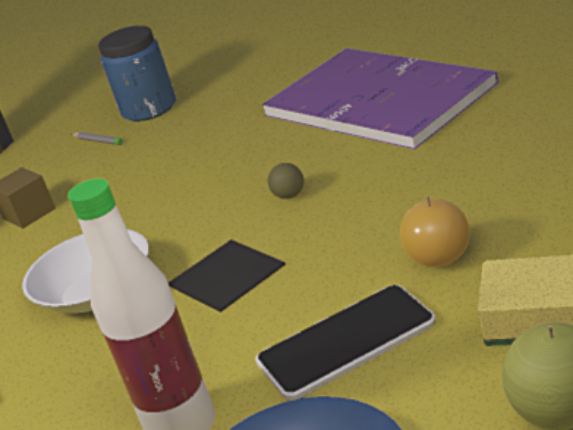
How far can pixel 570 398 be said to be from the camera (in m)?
0.730

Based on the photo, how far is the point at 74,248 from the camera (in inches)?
44.31

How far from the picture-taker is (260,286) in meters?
1.027

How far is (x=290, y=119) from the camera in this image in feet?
4.322

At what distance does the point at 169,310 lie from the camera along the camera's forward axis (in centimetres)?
81.3

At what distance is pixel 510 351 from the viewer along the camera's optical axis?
766mm

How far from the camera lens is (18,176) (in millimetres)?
1257

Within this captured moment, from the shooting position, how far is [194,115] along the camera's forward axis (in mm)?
1403

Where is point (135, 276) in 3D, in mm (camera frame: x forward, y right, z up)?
(790, -112, -46)

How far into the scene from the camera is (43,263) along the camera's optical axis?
1.107m
